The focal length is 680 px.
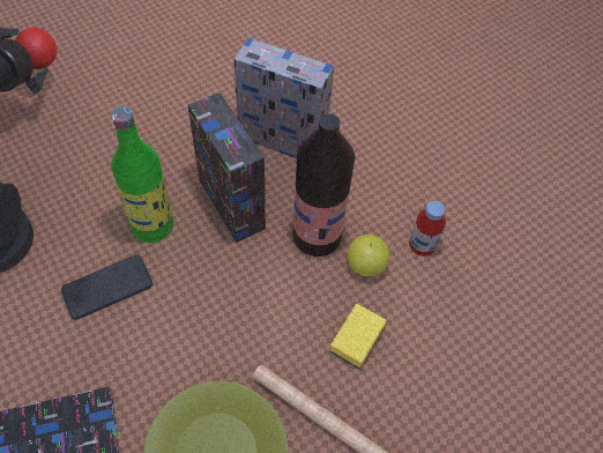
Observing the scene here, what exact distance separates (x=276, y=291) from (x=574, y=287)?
512mm

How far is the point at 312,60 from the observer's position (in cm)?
116.1

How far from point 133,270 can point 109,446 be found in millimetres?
296

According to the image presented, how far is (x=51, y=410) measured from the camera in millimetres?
1025

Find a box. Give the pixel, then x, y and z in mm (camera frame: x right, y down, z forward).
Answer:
[229, 165], at (-111, -93, 1038)

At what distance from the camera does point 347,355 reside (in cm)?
108.2

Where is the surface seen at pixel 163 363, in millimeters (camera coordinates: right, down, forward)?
(-221, 219, 1091)

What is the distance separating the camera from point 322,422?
1.03 meters

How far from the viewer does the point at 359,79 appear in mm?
1433

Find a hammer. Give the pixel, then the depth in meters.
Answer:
(373, 452), 1.008 meters

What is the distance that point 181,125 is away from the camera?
1.35 meters

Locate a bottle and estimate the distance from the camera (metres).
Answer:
[322,188], 1.028 metres

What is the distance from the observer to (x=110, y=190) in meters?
1.26

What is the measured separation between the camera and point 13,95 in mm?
1376

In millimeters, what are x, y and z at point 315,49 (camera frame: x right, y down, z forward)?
(31, -386, 1475)

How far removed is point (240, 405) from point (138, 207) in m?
0.36

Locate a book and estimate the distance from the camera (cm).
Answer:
[56, 440], 100.3 cm
